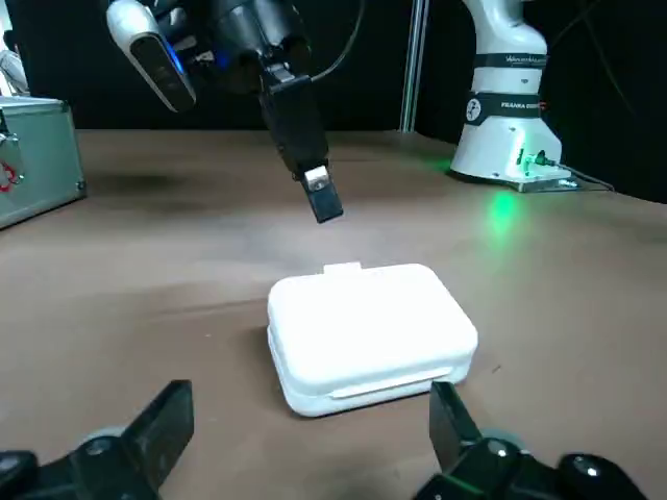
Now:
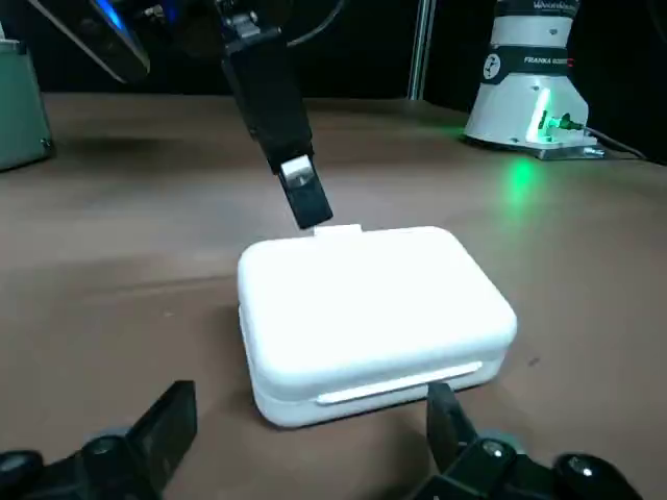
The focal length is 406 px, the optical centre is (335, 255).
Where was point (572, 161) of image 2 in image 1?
[548, 193]
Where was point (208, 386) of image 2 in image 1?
[247, 389]
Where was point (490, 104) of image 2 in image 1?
[473, 143]
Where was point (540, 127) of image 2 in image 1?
[518, 163]
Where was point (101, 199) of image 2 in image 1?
[134, 236]
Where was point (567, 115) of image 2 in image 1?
[542, 151]
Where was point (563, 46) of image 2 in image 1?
[535, 92]
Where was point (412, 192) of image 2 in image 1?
[403, 226]
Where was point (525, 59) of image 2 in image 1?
[502, 104]
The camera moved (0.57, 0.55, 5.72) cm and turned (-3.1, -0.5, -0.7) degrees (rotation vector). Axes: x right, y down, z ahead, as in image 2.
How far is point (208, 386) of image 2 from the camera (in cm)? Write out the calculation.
Match in image 1: (247, 389)
Lens distortion: small
Without the rotation = (247, 389) rotated by (3.1, 0.5, 0.7) degrees = (251, 364)
Shift in x = 251 - 208 = 43 px
Pixels from centre = 251 - 335 = -84 px
Depth = (focal length * move right - pixels from centre * move ahead) / shift = (406 * 0.57 - (-84) * 5.72) / 43 = (231.42 - (-480.48)) / 43 = 711.9 / 43 = 16.6 cm
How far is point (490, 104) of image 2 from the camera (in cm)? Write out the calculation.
Match in image 1: (473, 143)
Lens distortion: small
Without the rotation = (473, 143) rotated by (3.1, 0.5, 0.7) degrees = (481, 120)
Shift in y = 120 - 104 = 16 px
Pixels from centre = 120 - 255 = -135 px
Depth = (focal length * move down - pixels from centre * move ahead) / shift = (406 * 0.55 - (-135) * 5.72) / 16 = (223.3 - (-772.2)) / 16 = 995.5 / 16 = 62.2 cm
